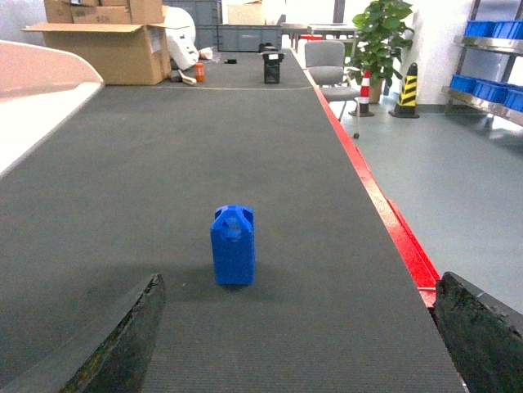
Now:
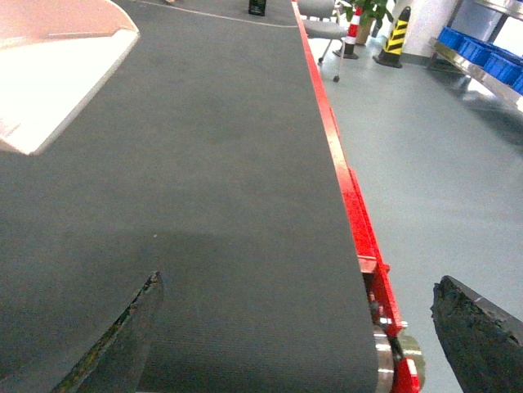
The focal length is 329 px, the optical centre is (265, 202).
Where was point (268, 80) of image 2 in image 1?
[289, 132]
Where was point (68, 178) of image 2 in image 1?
[95, 236]
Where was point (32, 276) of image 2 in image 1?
[50, 337]
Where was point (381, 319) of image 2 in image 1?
hidden
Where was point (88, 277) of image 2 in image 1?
hidden
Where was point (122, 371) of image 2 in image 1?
on the gripper
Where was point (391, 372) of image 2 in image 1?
out of view
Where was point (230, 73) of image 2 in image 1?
[252, 130]
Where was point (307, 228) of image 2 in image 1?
[352, 262]
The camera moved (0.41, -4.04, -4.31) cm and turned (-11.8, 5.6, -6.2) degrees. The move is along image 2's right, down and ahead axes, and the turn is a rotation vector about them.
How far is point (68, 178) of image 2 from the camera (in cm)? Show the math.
Same point in image 1: (95, 236)
Lens distortion: small
With the camera's turn undone = (95, 236) rotated by (11.8, -5.6, 6.2) degrees = (52, 146)
Disparity in y = 146 - 178 = -32 px
Pixels from centre = 146 - 202 = -56 px
Depth = (focal length * move down - pixels from centre * move ahead) / disparity = (329 * (-4.04) - (-56) * (-4.31)) / (-32) = (-1329.16 - 241.36) / (-32) = -1570.52 / (-32) = 49.1 cm
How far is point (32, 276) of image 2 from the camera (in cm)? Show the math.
Same point in image 1: (50, 337)
Lens distortion: small
With the camera's turn undone = (50, 337) rotated by (11.8, -5.6, 6.2) degrees = (4, 244)
Disparity in y = 244 - 276 = -32 px
Pixels from centre = 244 - 202 = 42 px
Depth = (focal length * move down - pixels from centre * move ahead) / disparity = (329 * (-4.04) - 42 * (-4.31)) / (-32) = (-1329.16 - (-181.02)) / (-32) = -1148.14 / (-32) = 35.9 cm
